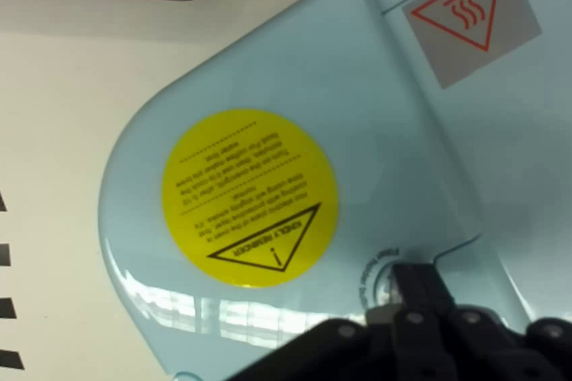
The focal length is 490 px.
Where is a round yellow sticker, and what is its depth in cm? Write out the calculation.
Position in the image: (251, 197)
Endpoints: (250, 109), (250, 287)
Size in pixels = 287 - 109 = 178 px
Physical size ≈ 6.7 cm
Distance from the camera = focal length * physical size / size in pixels = 490 * 6.7 / 178 = 18.4 cm
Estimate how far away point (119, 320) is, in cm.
42.9
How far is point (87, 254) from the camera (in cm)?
41.4
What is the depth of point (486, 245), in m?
0.175
